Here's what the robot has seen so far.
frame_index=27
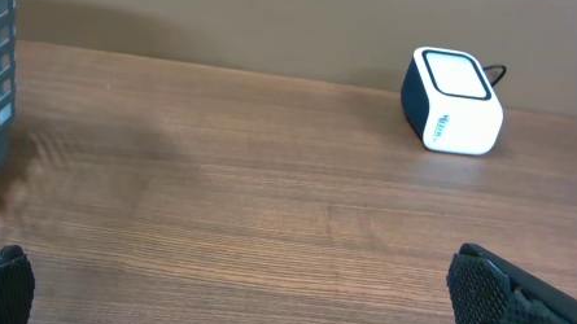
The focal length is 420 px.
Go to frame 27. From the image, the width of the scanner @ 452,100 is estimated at five inches.
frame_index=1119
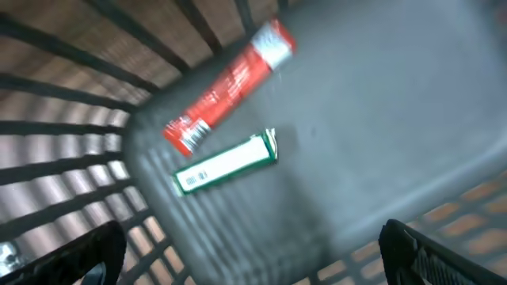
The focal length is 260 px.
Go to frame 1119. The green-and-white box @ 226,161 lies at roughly nine inches from the camera.
